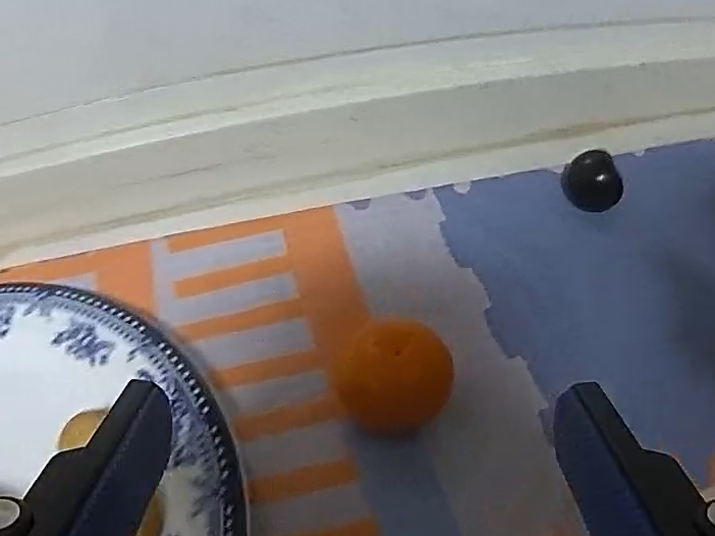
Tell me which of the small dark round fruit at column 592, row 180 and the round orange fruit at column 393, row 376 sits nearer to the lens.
round orange fruit
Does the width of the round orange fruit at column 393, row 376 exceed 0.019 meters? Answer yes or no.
yes
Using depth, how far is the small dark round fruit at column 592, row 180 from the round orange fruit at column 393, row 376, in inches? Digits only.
6
